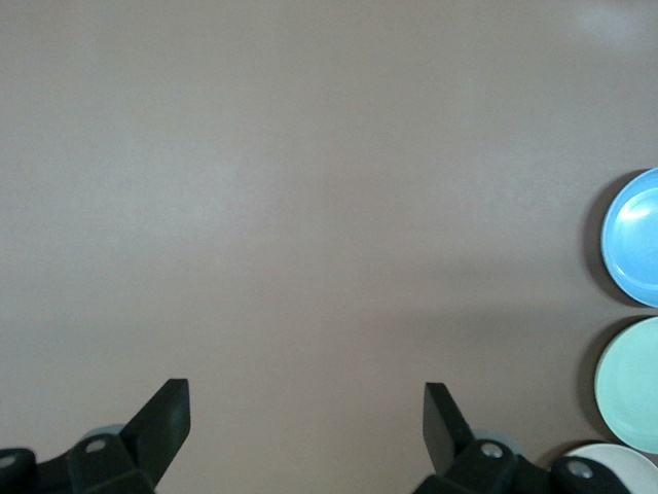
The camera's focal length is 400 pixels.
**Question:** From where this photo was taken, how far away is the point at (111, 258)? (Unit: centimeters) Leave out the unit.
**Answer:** 55.1

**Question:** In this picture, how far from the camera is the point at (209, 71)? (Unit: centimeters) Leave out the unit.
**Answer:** 53.7

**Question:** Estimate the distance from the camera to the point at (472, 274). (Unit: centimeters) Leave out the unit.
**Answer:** 56.1

